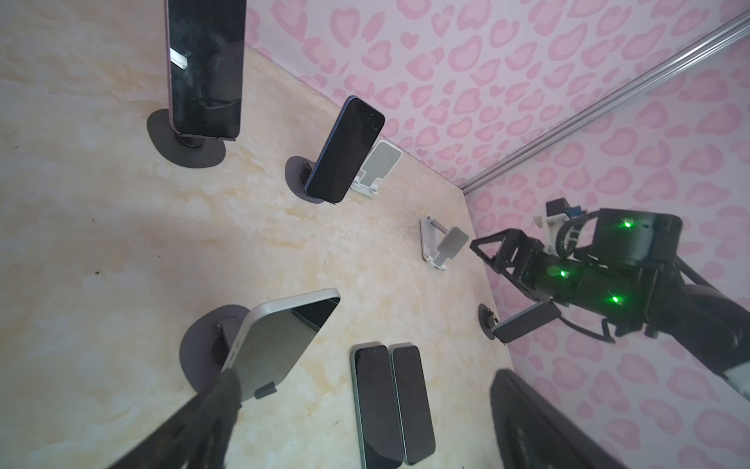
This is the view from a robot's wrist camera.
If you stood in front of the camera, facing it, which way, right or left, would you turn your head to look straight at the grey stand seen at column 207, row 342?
right

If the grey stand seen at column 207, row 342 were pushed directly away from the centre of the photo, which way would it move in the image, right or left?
left

